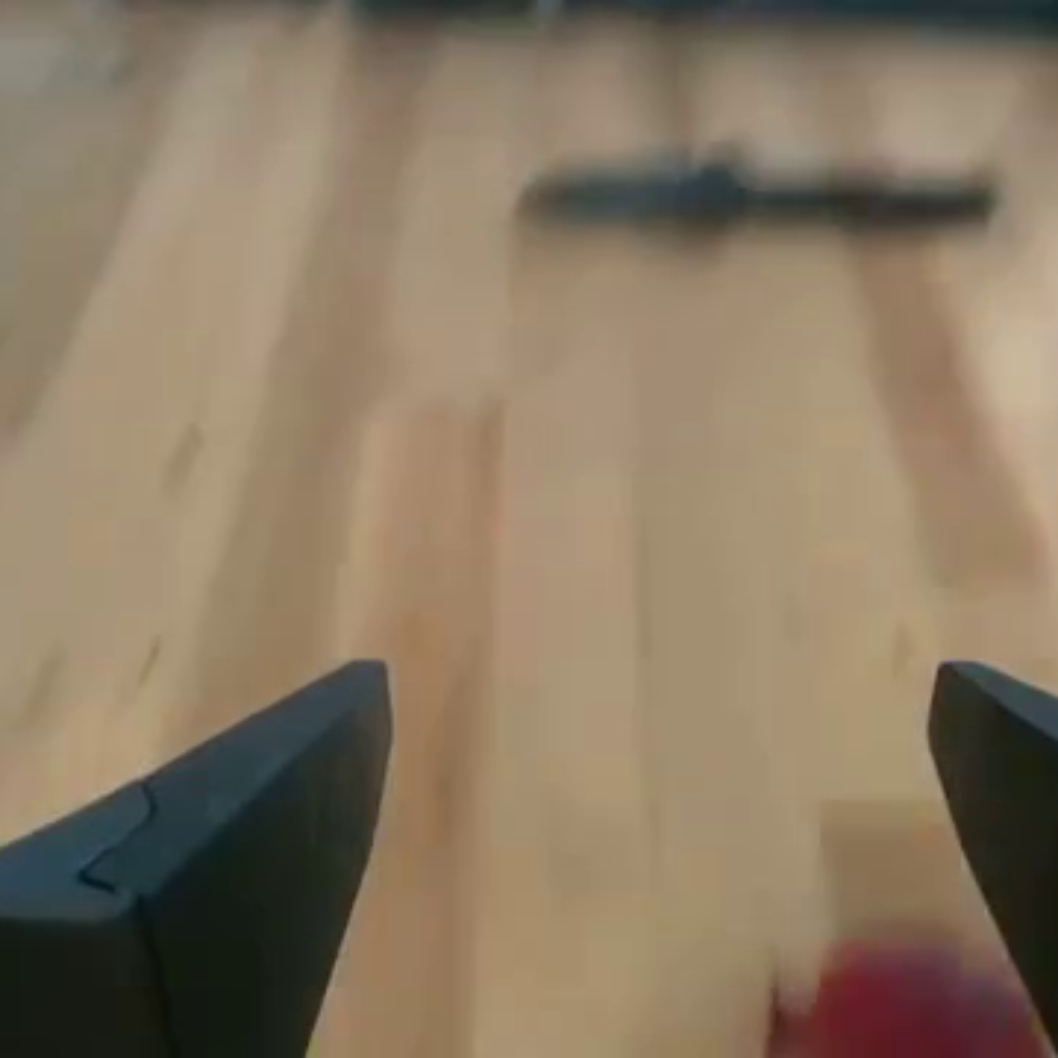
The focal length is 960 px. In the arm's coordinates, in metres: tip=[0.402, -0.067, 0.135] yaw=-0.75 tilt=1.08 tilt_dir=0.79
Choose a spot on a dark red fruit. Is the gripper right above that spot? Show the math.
Dark red fruit: at (894, 1009)
Where the gripper would land: (600, 1037)
Offset right in the image ≈ 0.070 m
Offset up in the image ≈ 0.007 m
Image right, in the arm's axes = (cos(yaw), sin(yaw)) = (cos(-0.75), sin(-0.75)) = (0.732, -0.682)
Image up, in the arm's axes = (-sin(yaw), cos(yaw)) = (0.682, 0.732)
Move = offset right × image right + offset up × image up = 0.070 × (0.732, -0.682) + 0.007 × (0.682, 0.732) = (0.056, -0.043) m
Target = tip + move = (0.402, -0.067) + (0.056, -0.043) = (0.458, -0.110) m
Distance to move = √(0.056² + (-0.043)²) = 0.071 m
Lined up (within 0.02 m)? 0.071 ≥ 0.02, so no
